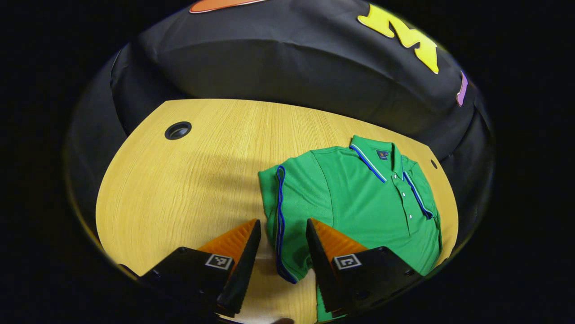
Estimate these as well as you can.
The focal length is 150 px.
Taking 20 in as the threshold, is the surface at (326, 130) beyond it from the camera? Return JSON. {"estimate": false}
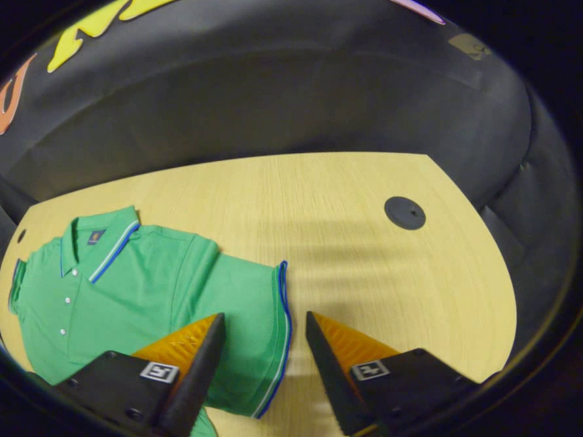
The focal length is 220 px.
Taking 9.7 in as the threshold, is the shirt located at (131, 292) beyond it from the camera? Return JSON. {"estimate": false}
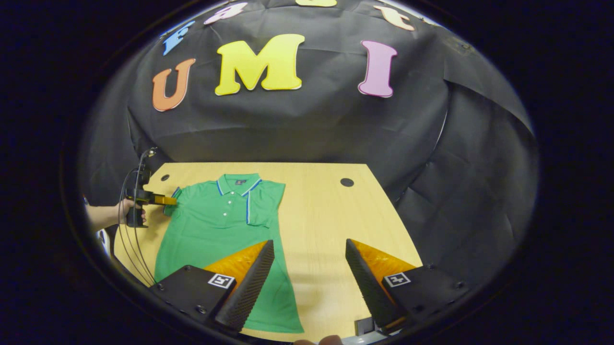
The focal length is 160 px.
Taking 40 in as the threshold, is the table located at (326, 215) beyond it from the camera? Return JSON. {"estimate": false}
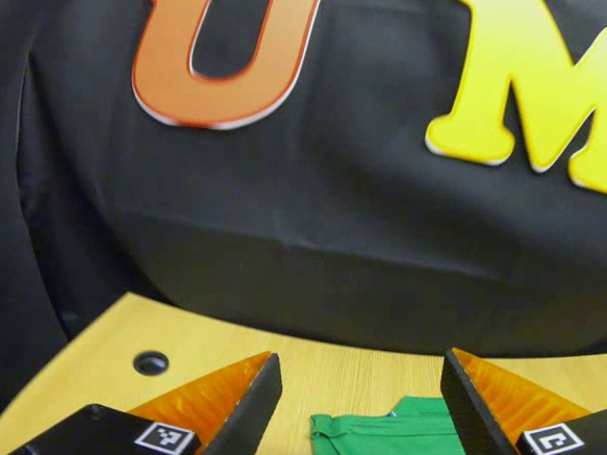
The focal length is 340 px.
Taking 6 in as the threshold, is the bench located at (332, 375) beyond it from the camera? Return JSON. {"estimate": true}
